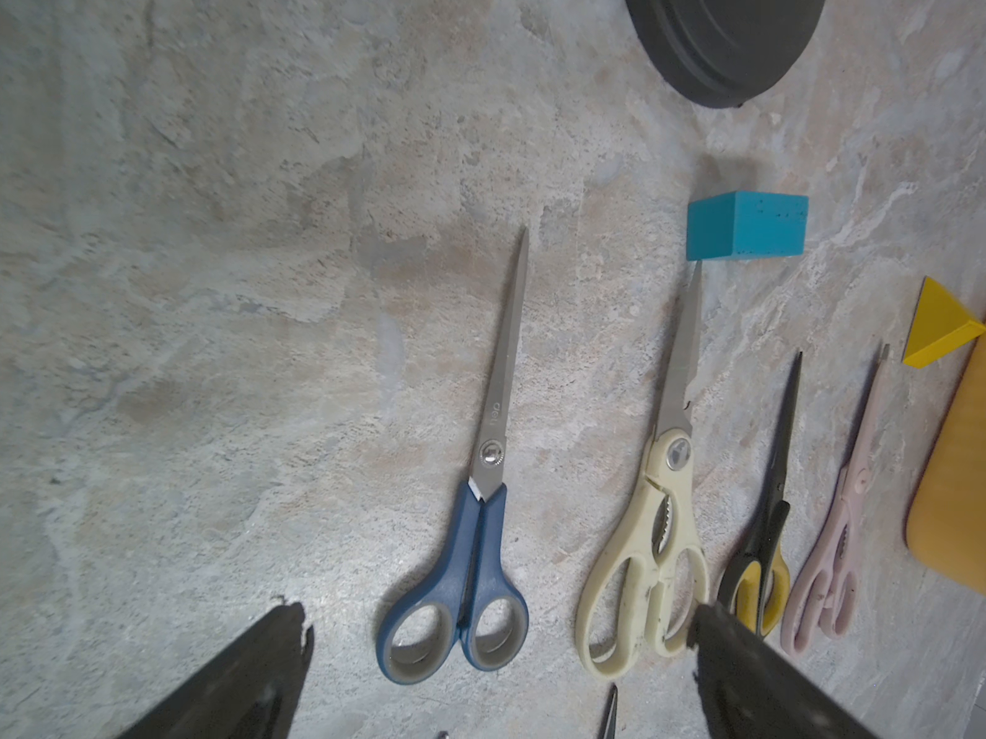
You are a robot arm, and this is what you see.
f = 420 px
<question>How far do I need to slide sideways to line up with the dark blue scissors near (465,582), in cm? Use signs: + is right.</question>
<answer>-1.5</answer>
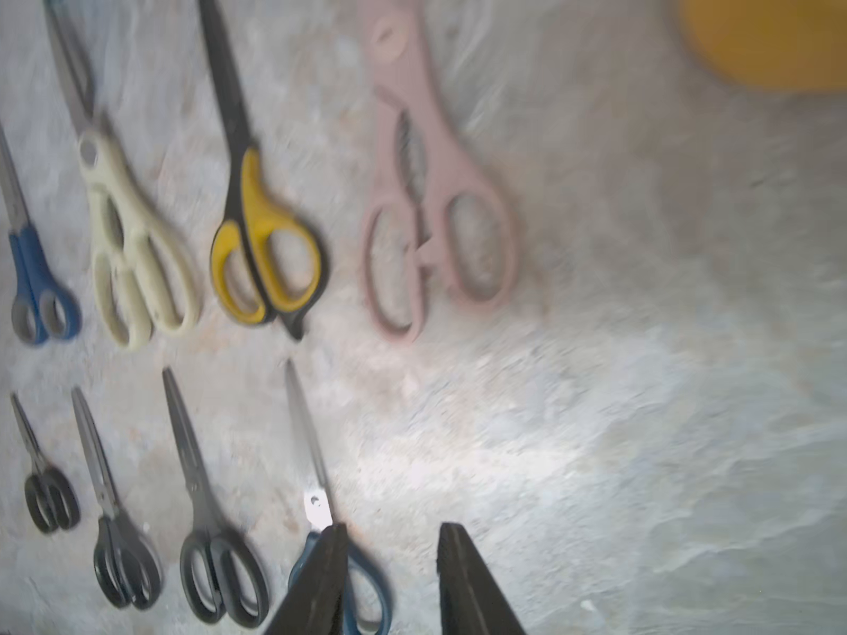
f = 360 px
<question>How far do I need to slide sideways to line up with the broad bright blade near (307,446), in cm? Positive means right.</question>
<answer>-5.6</answer>
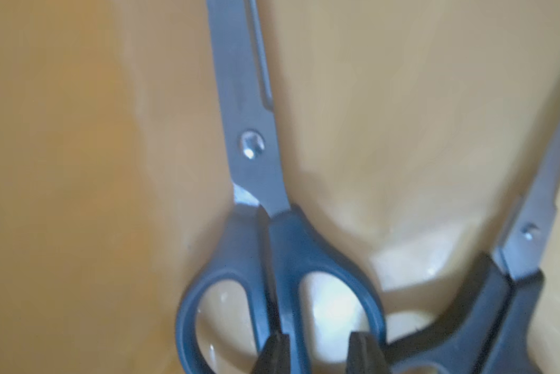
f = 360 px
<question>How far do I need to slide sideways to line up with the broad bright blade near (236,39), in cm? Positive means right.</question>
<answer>-2.4</answer>
